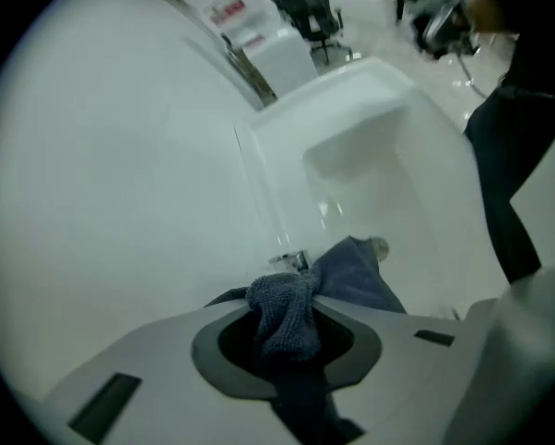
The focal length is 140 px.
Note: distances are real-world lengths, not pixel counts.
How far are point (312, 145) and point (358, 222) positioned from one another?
0.240 m

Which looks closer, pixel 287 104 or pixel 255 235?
pixel 255 235

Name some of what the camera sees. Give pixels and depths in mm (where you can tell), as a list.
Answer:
- white sink [375, 154]: 334 mm
- small chrome faucet [291, 261]
- bunched blue-grey cloth [353, 278]

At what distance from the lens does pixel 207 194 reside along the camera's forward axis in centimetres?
20.5

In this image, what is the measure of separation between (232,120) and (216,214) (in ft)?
1.212

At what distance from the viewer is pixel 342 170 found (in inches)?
14.43

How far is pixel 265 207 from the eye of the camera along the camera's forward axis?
0.329 m

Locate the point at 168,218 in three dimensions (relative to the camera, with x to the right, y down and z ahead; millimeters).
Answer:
(-124, -6, 135)

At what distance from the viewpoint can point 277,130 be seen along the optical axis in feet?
1.157

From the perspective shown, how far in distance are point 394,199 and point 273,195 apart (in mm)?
341

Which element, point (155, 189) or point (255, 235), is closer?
point (155, 189)

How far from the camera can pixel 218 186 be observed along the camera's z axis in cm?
23.4

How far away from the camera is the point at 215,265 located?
16.7 cm

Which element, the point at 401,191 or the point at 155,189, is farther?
the point at 401,191

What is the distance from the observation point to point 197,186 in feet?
0.629

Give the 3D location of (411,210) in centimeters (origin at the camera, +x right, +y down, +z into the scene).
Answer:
(38.0, -3.7, 30.0)

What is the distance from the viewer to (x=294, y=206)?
330 mm

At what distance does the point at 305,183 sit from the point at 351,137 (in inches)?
7.00
